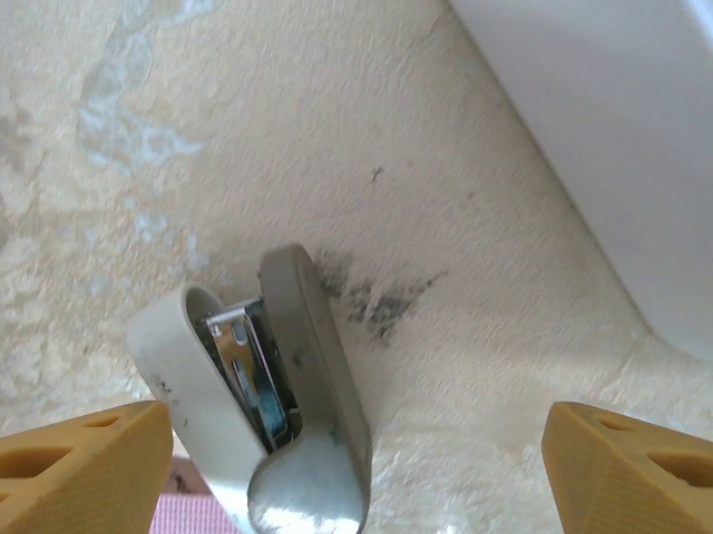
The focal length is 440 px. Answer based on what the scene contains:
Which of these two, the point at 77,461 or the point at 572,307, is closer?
the point at 77,461

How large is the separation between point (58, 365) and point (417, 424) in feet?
0.323

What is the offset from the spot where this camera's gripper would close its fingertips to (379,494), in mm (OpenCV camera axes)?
(6, 29, 25)

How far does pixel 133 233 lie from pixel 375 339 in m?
0.069

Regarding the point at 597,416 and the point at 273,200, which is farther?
the point at 273,200

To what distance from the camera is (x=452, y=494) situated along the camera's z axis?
0.389ft

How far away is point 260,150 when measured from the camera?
0.364ft

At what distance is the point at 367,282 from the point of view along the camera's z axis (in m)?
0.113

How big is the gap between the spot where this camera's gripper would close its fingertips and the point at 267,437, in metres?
0.020

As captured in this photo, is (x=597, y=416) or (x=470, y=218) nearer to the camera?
(x=597, y=416)

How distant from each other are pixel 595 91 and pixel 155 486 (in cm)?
11.1

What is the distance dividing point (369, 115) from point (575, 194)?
53 millimetres

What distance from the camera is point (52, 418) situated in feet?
0.393

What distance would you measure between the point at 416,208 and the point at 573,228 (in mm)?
40

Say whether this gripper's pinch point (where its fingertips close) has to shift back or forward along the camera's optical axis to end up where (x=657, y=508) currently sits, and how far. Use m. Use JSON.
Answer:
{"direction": "back", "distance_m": 0.033}

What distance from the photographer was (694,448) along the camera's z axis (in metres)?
0.071

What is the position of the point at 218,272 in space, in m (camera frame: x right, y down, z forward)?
(-0.035, 0.002, 0.114)

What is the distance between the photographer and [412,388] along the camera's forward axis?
0.116 metres

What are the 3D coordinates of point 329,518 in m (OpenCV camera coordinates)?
(-0.005, 0.052, 0.090)

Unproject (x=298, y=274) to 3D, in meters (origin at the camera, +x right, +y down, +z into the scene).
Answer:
(-0.011, 0.002, 0.089)

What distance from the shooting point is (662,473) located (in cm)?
6.4

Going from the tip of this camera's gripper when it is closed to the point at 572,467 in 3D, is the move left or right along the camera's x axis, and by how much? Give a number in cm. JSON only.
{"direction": "right", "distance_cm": 4.1}

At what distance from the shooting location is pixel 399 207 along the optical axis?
11.1 cm

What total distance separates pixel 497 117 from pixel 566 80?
3.0cm

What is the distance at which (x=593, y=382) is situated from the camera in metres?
0.114
